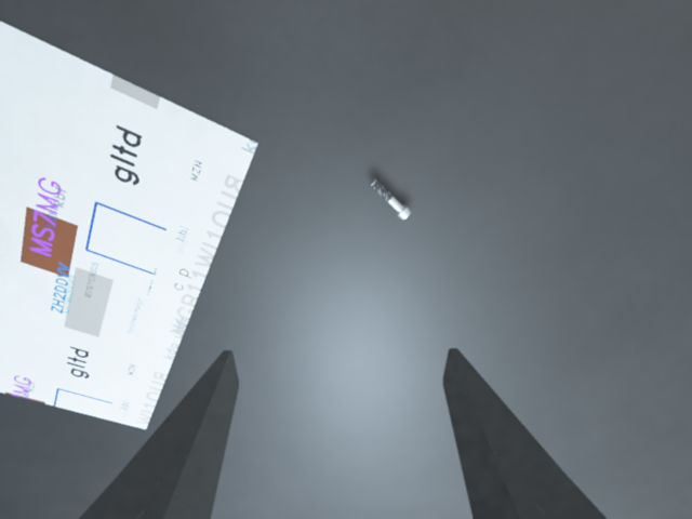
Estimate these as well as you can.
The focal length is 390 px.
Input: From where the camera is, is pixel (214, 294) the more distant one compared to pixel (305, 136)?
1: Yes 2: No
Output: 1
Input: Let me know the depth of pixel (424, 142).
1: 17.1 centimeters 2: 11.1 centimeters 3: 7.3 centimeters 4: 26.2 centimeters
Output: 1
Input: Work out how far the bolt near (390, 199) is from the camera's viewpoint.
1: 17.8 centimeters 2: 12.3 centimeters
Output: 1
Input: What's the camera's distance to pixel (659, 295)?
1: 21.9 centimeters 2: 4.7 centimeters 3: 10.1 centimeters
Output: 1
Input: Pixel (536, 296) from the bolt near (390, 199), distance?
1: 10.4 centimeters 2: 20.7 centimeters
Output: 1
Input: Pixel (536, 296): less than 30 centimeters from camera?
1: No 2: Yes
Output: 2
